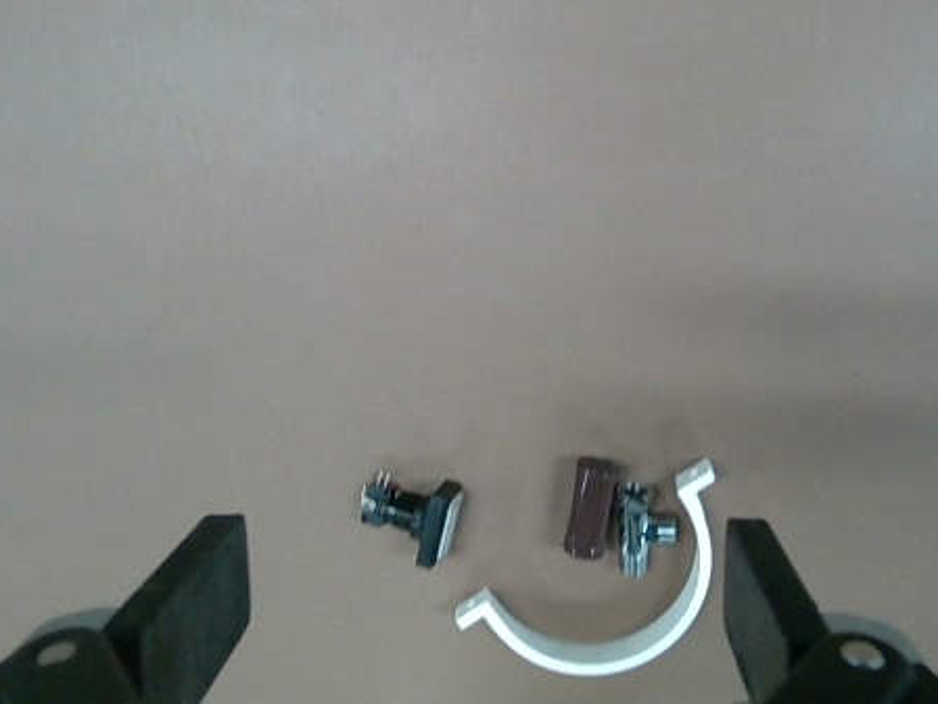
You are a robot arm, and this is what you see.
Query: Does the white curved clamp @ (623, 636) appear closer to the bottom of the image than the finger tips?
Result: yes
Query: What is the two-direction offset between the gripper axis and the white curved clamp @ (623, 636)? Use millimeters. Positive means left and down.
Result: [-69, 232]
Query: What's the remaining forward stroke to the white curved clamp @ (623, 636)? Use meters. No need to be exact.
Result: 0.37
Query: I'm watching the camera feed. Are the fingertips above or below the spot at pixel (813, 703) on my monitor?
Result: above
